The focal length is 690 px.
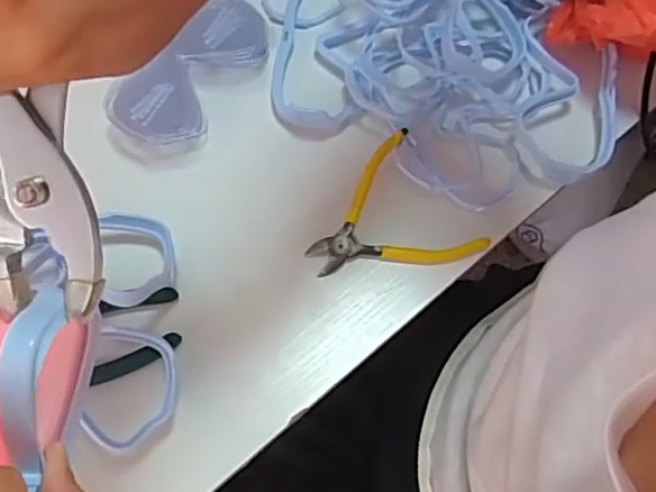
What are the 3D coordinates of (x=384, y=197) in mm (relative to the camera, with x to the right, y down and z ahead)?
(42, -36, 518)

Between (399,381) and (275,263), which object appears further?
(399,381)

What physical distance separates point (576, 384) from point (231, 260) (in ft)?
0.88

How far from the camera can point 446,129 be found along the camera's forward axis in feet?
1.78

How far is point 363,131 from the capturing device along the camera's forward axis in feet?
1.78

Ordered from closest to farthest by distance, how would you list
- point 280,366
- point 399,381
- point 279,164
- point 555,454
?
point 555,454 → point 280,366 → point 279,164 → point 399,381

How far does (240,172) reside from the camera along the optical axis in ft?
1.74

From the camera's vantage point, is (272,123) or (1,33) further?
(272,123)

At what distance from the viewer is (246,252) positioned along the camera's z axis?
0.50 metres

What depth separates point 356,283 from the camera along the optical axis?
49.8cm

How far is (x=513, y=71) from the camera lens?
1.822 ft

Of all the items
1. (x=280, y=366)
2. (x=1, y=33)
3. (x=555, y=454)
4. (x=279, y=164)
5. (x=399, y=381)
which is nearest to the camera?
(x=1, y=33)

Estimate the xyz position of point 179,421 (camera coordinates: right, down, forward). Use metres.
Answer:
(-0.098, 0.116, 0.457)

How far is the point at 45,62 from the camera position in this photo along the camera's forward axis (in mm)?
220

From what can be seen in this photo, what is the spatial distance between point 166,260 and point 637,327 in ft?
1.04

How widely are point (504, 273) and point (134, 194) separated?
33.3cm

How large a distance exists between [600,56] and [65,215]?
456mm

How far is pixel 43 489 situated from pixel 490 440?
279 millimetres

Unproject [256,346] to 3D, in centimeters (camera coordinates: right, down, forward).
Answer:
(-4.9, 7.0, 48.0)

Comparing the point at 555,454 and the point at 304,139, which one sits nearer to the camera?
the point at 555,454

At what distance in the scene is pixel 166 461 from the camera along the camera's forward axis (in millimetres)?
446

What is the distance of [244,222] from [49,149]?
26.6 cm

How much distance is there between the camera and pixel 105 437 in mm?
428
